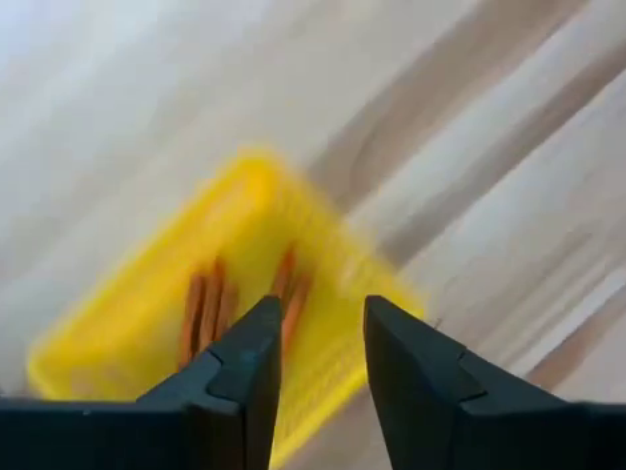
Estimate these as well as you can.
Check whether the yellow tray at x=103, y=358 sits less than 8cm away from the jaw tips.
nope
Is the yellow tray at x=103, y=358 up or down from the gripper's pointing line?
down
